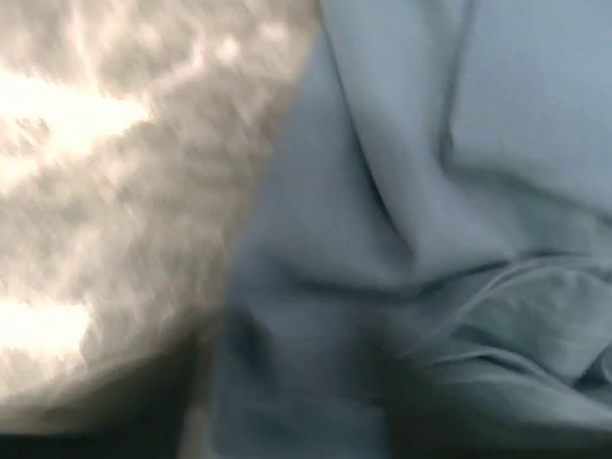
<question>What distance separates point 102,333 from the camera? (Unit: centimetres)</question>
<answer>It's roughly 15.5 cm from the lens.</answer>
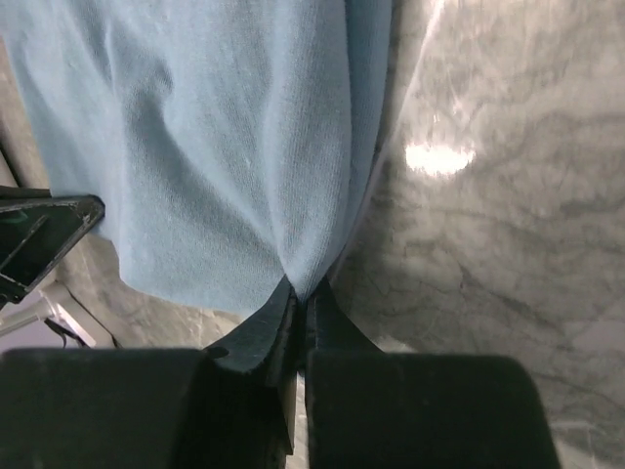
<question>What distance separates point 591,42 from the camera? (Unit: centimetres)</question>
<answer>It's roughly 6.9 cm from the lens.</answer>
